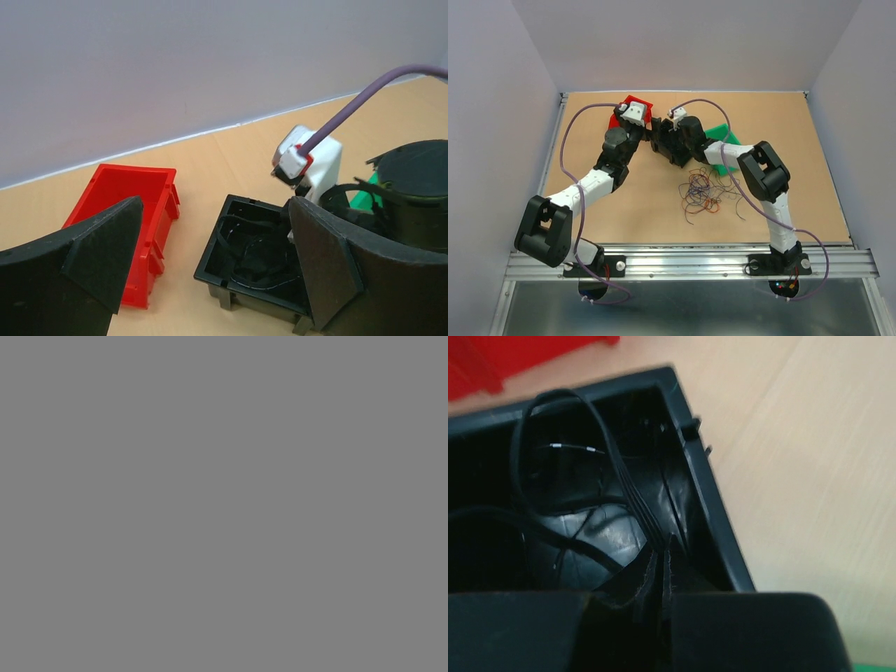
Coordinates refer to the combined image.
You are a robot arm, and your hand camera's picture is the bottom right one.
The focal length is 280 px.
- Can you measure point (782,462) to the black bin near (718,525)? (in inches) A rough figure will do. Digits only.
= 5
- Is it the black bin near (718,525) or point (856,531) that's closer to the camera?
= black bin near (718,525)
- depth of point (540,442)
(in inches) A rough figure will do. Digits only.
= 5
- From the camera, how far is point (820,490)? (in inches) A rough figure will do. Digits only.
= 8
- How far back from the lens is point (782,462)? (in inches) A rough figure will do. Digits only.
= 8
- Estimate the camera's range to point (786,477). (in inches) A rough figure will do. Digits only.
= 8
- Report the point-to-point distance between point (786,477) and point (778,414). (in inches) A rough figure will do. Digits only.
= 2
